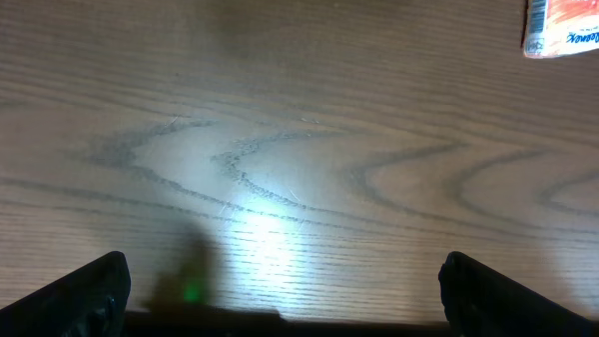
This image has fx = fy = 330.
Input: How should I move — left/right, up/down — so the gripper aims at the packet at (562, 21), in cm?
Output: right 21.1 centimetres, up 5.8 centimetres
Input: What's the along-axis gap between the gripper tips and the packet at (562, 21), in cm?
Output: 19.0 centimetres
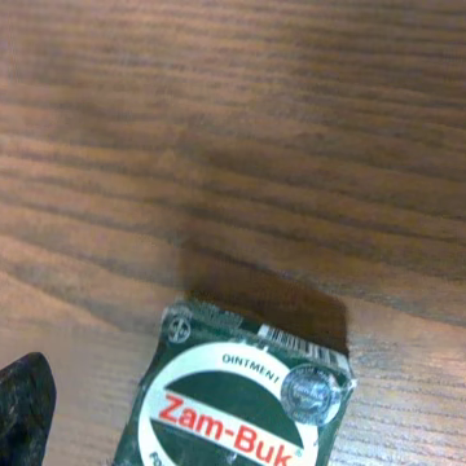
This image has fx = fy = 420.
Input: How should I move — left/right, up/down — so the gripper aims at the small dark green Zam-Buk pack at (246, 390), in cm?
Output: left 0.2 centimetres, down 2.6 centimetres
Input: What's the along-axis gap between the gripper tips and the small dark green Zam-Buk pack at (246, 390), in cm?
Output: 2.4 centimetres
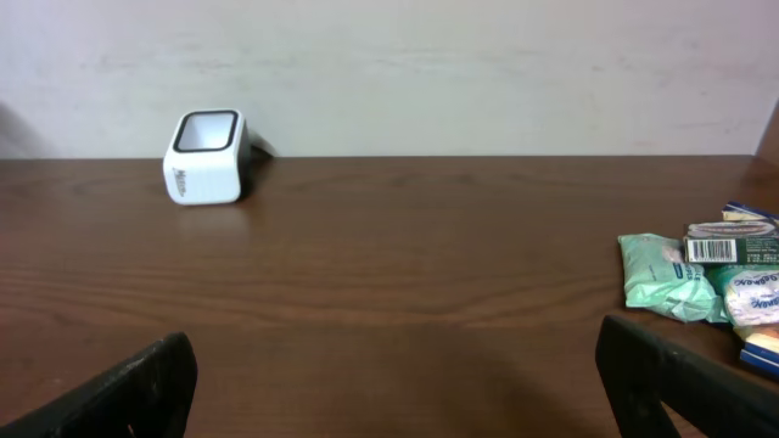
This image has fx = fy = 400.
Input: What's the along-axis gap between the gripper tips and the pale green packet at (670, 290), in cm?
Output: 19.1 centimetres
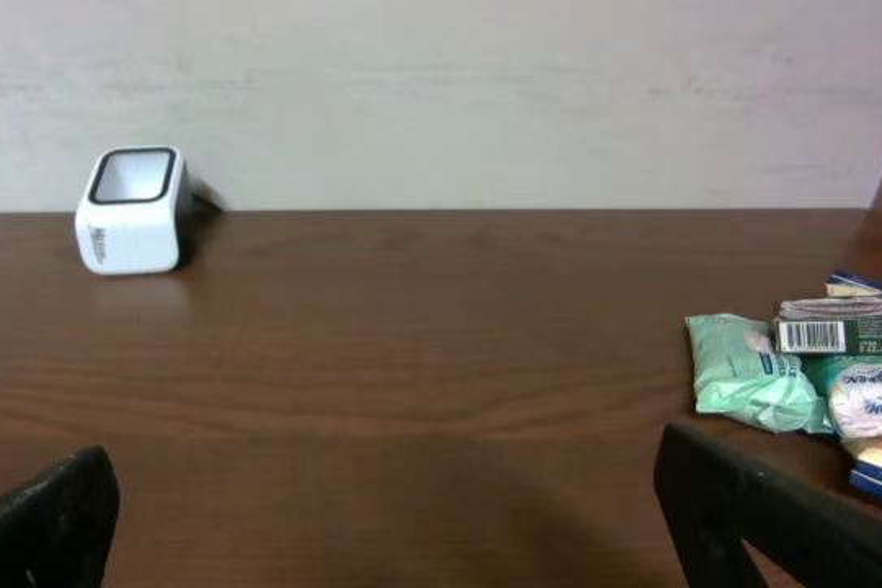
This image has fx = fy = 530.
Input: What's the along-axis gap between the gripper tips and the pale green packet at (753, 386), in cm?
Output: 19.2 centimetres
